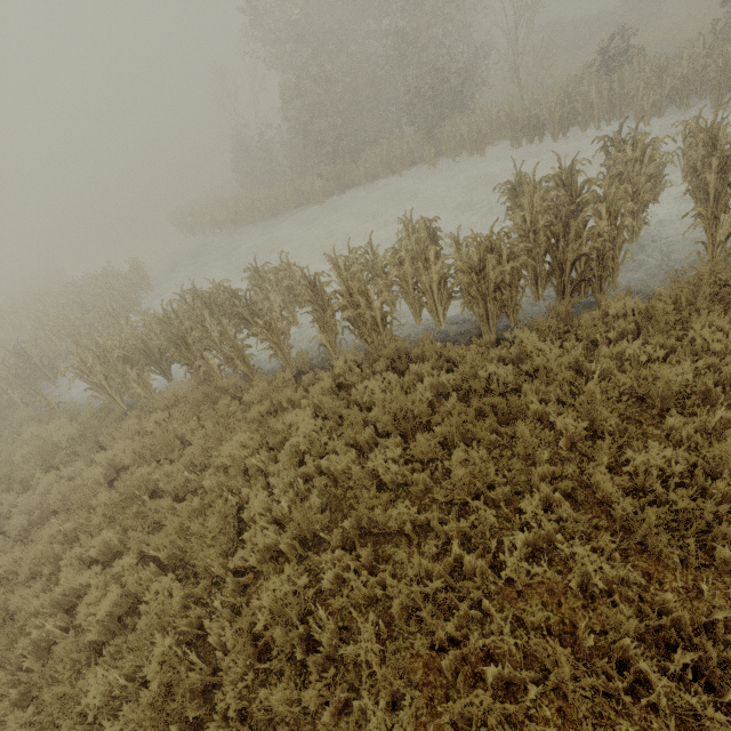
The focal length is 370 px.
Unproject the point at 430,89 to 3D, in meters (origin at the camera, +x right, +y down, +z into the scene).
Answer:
(3.53, -15.09, 20.00)

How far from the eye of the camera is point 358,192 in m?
22.3

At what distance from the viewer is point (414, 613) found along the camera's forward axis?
3.66 metres

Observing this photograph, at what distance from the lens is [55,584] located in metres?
5.91

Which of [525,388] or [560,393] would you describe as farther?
[525,388]

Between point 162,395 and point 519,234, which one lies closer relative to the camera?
point 519,234

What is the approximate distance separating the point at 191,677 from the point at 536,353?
19.4 feet

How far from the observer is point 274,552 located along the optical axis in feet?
16.2

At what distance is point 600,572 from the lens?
3.29 m

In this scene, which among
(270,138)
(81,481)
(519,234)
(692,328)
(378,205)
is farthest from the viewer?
(270,138)

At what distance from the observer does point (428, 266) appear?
7.13m

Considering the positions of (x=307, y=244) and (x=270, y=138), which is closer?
(x=307, y=244)

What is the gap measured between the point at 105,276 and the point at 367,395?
20.4 meters

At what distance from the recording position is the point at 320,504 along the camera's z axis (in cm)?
534

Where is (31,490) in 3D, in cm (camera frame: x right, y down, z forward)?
(-731, 274, 800)

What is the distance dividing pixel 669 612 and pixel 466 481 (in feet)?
6.53

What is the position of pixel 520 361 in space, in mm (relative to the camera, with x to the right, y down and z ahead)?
(2577, -67, 6086)

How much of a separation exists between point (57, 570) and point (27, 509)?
2.33 m

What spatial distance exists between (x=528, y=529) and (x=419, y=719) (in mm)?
2054

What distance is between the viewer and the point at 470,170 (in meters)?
17.3

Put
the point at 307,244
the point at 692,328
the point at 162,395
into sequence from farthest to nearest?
the point at 307,244 → the point at 162,395 → the point at 692,328

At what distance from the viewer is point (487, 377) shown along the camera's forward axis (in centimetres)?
571

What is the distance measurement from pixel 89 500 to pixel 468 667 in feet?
22.8
